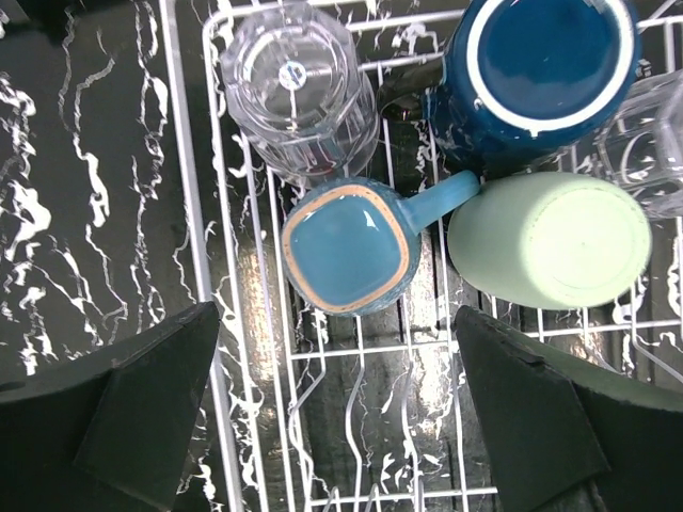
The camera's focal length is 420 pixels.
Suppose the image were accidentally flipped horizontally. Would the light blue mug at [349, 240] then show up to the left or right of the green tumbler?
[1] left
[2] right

[2]

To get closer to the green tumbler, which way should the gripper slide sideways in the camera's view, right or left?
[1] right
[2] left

[1]

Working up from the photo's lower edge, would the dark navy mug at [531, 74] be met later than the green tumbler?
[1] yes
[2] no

[1]

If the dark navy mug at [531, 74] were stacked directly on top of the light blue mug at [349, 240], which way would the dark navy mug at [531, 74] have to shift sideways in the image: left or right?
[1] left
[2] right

[1]

